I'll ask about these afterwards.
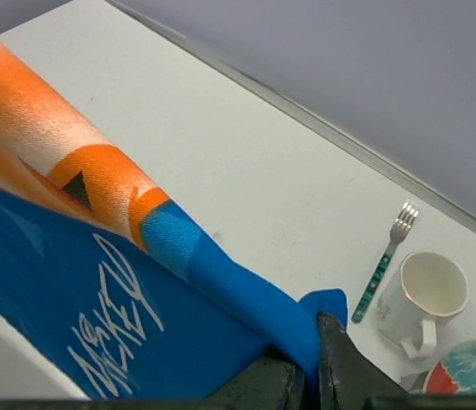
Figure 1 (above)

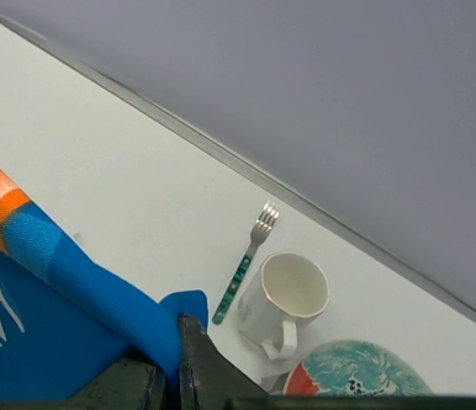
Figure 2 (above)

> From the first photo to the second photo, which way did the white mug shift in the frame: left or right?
Left.
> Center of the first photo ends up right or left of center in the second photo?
Left.
